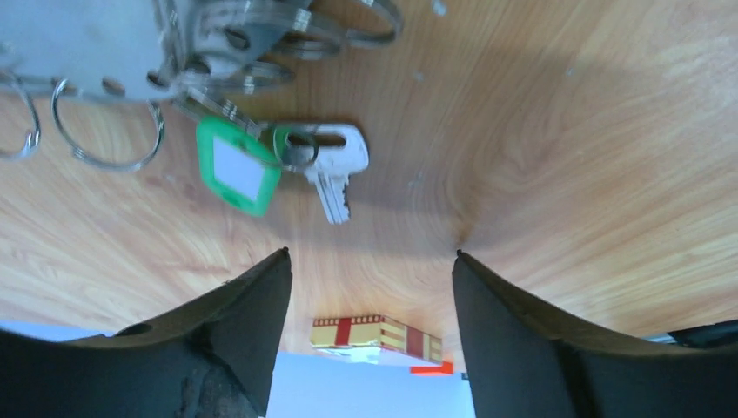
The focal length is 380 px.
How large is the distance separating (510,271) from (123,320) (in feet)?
1.293

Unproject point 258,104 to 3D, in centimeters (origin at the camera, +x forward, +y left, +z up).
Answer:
(8.6, 2.7, 2.5)

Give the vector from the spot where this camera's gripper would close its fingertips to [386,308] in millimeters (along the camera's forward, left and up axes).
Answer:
(94, -9, -44)

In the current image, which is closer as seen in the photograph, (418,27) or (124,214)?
(418,27)

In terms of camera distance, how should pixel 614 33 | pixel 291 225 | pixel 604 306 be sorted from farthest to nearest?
pixel 604 306, pixel 291 225, pixel 614 33

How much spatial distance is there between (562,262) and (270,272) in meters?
0.114

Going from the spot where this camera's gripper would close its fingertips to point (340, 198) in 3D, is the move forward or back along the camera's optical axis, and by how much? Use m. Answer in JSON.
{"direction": "back", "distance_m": 0.030}

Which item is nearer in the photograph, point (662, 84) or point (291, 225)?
point (662, 84)

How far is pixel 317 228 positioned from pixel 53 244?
0.149 m

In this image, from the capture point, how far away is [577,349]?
0.060 metres

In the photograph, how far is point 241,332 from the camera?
0.090 meters

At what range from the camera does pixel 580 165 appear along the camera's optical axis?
0.315 ft

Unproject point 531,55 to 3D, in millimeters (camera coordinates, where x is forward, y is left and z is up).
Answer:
(69, -29, 29)

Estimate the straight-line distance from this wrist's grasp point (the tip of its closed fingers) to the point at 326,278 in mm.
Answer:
58

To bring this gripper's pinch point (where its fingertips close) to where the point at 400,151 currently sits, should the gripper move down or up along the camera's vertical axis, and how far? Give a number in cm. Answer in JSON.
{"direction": "up", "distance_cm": 3.3}

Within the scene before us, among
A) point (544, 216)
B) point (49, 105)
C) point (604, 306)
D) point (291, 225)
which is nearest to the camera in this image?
point (49, 105)

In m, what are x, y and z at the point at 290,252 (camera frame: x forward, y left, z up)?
(0.168, 0.038, -0.018)

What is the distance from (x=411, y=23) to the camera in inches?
2.56

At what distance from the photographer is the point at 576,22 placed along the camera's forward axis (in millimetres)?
62

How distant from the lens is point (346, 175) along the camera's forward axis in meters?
0.108

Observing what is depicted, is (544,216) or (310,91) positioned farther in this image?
(544,216)

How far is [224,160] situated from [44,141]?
57 mm

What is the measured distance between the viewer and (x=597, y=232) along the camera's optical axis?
128 millimetres

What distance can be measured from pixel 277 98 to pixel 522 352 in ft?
0.252

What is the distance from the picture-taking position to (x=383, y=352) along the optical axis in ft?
0.874

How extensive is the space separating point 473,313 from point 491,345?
1.7 cm

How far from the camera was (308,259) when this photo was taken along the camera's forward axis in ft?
0.576
